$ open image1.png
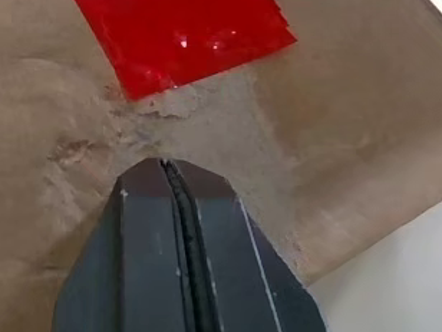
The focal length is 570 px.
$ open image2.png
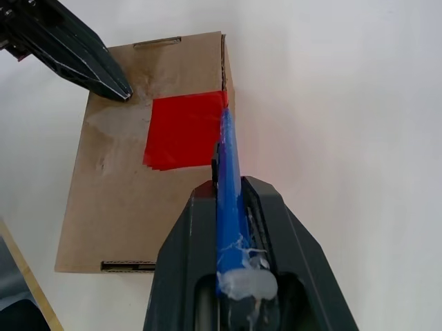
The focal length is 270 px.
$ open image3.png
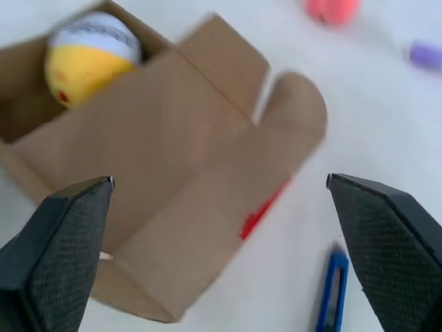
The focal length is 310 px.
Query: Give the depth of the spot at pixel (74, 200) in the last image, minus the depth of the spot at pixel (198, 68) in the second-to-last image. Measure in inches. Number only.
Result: -3.6
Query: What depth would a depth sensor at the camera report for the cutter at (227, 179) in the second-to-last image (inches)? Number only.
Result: 3.2
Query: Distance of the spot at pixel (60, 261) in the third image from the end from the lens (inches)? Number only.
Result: 3.6
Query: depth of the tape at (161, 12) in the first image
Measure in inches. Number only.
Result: 4.9
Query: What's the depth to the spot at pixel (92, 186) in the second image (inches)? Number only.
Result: 5.7
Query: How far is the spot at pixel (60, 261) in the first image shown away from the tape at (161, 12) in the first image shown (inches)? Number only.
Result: 2.4
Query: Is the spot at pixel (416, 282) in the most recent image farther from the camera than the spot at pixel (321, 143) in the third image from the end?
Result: No
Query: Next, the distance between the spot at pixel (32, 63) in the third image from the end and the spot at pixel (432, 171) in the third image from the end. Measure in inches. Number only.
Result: 3.6
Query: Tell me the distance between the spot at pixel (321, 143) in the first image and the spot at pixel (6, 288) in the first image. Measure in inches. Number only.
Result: 2.9
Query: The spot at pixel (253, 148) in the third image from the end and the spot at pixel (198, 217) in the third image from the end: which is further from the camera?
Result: spot at pixel (253, 148) in the third image from the end
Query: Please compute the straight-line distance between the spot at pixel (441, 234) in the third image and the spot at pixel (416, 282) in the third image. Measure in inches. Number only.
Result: 0.4
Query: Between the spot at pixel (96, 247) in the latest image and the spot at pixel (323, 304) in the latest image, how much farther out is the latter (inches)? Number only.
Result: 4.8
